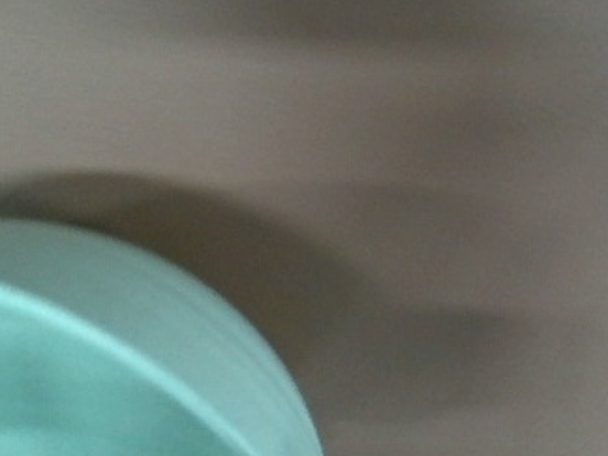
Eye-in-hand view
Q1. In this photo, does the spot at 244,171 lie less than 12 cm from the point the shot was taken from? (Y/N)
A1. N.

Q2. distance camera the spot at 169,361
(Unit: centimeters) A rough figure will do. Tell me briefly.
A2. Somewhere near 12 cm.

Q3. I need the depth offset of the spot at 179,237 relative to the spot at 141,256, please. (Unit: centimeters) A rough figure will do. Answer in a sentence.
A3. The spot at 179,237 is farther by 3 cm.

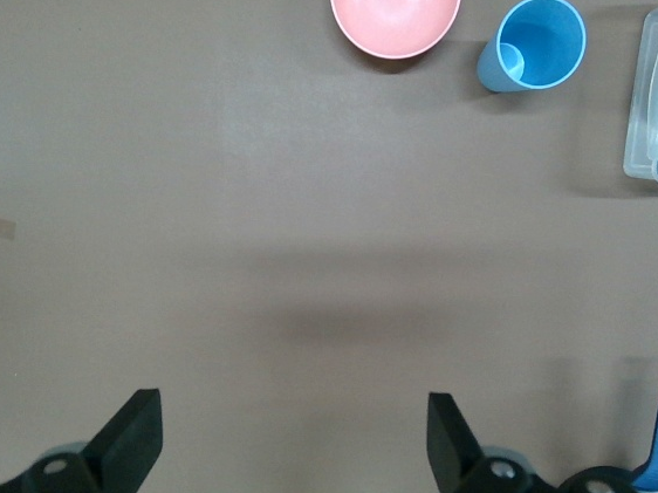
Q4. In this photo, does the spot at 573,415 lie less than 40 cm from the point the shot was taken from? (Y/N)
A4. N.

Q5. distance camera the spot at 87,61
(Unit: centimeters) A rough figure will do. Tell me briefly.
A5. Somewhere near 52 cm.

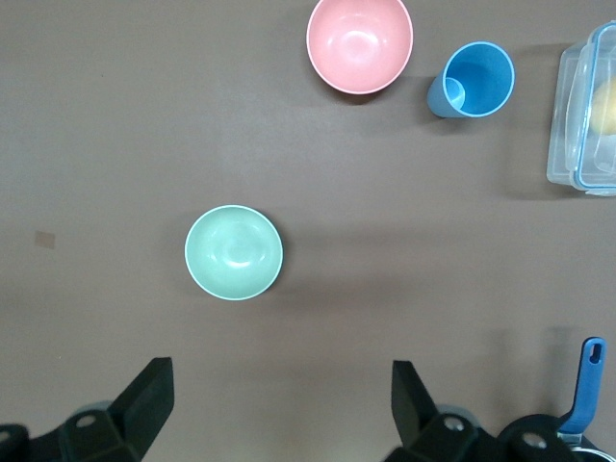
Q6. In this photo, does the spot at 372,321 lie less than 100 cm from the point the shot was taken from? (Y/N)
A6. Y.

Q7. distance camera the spot at 246,266
(Unit: centimeters) A rough figure will do. Tell me briefly.
A7. Somewhere near 56 cm.

